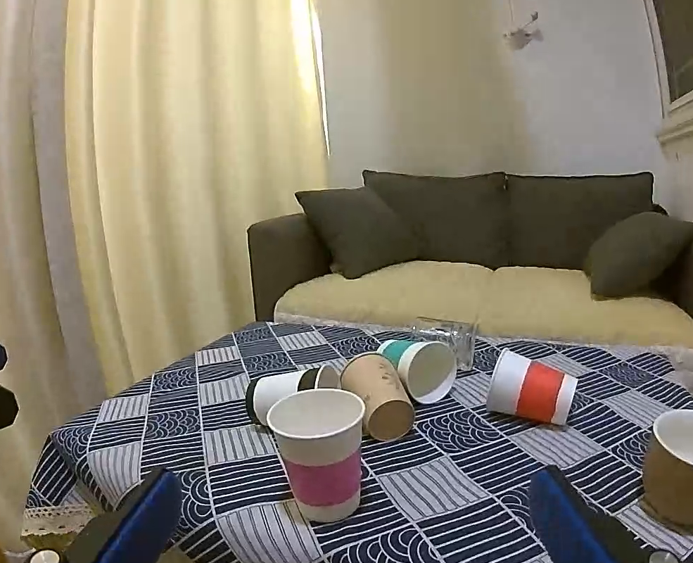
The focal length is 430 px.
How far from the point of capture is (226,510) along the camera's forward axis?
31.9 cm

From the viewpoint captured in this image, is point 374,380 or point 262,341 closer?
point 374,380

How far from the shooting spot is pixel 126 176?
1056 millimetres

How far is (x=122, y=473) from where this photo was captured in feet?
1.23

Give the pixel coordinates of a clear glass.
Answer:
[445,337]

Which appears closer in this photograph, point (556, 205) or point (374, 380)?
point (374, 380)

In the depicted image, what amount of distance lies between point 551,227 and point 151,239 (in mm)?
1244

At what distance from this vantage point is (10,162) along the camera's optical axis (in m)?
0.70

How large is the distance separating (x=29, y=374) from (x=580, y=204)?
1618 millimetres

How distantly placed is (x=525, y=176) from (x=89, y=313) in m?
1.41

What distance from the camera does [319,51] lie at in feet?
5.83

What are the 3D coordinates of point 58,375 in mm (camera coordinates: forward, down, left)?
(823, 188, 669)

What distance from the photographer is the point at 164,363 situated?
1.20 m

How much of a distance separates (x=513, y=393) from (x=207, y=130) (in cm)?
127.3

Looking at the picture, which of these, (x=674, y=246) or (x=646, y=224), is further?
(x=646, y=224)

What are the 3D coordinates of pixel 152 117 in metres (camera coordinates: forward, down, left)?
(1.118, -0.502, 0.561)

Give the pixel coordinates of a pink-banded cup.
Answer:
(320, 454)

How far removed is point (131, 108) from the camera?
3.402 feet

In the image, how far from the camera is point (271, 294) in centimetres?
125.4
